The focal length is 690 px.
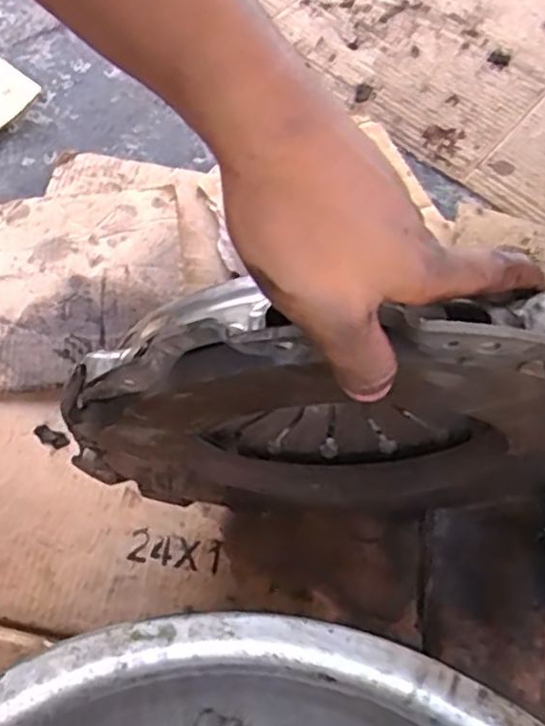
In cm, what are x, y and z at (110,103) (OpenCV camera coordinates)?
(-17.5, -28.1, 70.5)

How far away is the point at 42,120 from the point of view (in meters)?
0.692

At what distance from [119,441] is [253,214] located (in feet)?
0.634

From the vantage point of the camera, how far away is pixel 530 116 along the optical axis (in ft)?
2.428

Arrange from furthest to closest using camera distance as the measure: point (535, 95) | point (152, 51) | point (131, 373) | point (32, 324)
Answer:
point (535, 95) > point (32, 324) > point (131, 373) > point (152, 51)

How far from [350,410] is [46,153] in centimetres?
41.9

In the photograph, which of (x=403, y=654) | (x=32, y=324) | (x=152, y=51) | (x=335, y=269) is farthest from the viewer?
(x=32, y=324)

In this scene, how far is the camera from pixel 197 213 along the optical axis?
2.131 ft

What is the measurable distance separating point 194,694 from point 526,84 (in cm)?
68.2

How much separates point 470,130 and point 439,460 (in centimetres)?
41.0

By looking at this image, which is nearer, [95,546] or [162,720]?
[162,720]

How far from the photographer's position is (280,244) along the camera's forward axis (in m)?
0.233

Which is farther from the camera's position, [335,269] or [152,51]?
[335,269]

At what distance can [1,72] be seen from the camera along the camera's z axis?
2.248 ft

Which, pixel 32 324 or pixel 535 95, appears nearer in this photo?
pixel 32 324

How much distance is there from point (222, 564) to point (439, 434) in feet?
0.611

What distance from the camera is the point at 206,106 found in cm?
21.2

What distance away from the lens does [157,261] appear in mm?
605

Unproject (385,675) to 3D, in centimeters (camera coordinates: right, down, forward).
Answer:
(5.3, 14.9, 37.0)

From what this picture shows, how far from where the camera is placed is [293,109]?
0.215 m

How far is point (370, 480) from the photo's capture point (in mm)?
490

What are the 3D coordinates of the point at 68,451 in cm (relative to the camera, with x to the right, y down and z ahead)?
(-16.4, 6.9, 55.2)

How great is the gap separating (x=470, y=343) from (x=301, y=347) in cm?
6.4
